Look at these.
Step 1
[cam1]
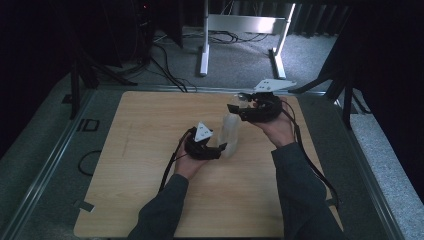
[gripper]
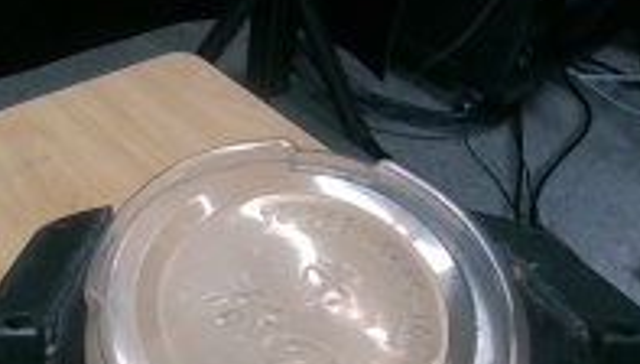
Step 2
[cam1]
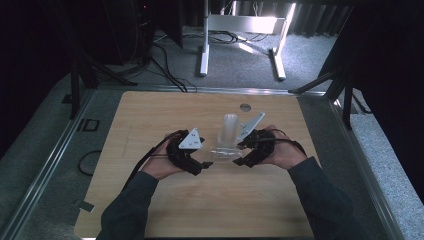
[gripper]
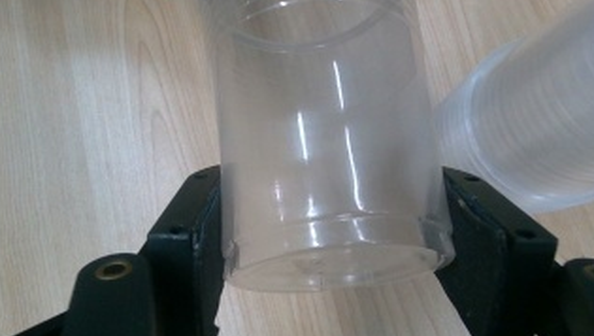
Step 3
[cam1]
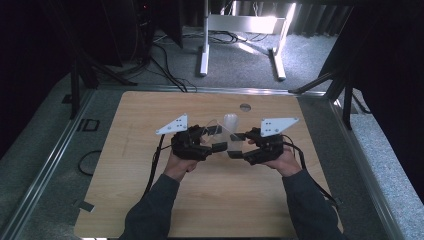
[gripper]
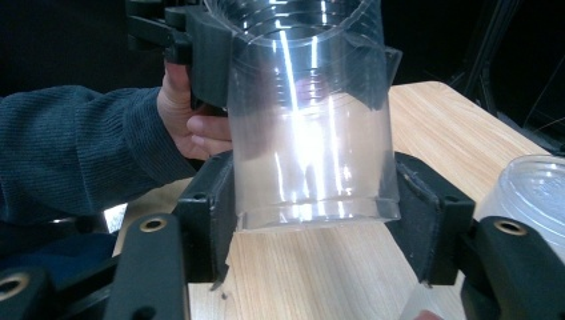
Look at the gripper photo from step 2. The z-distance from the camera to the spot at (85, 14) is twenty-seven centimetres.
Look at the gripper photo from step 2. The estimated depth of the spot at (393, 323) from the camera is twenty-three centimetres.
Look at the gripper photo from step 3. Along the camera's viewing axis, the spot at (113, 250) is thirty-five centimetres out.
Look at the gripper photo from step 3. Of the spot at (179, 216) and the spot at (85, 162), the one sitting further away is the spot at (85, 162).
